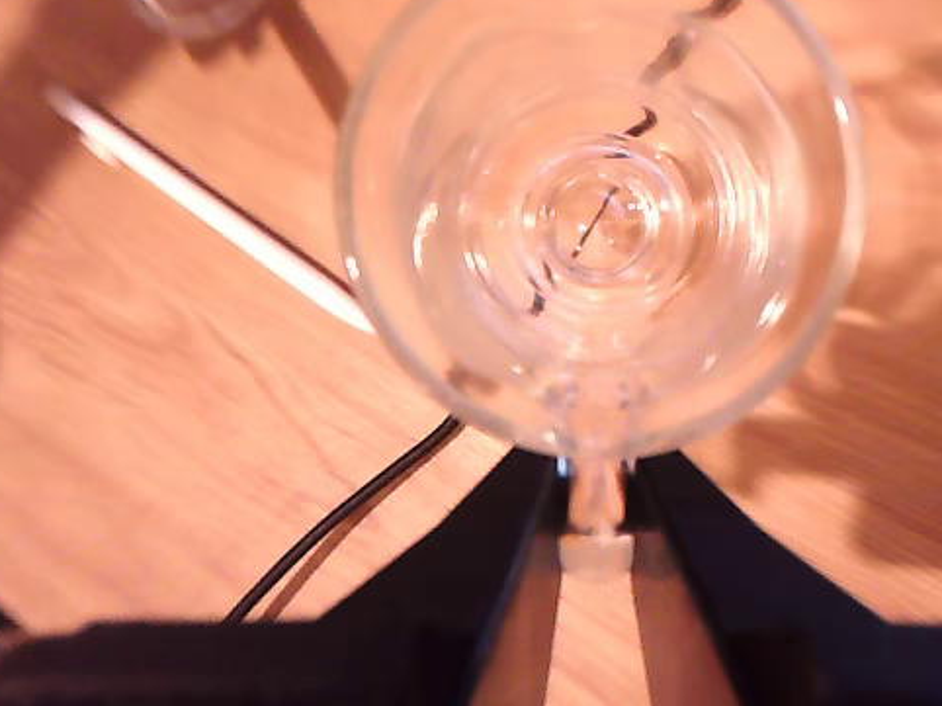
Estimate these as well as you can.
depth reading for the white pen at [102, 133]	29 centimeters
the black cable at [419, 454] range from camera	26 centimeters
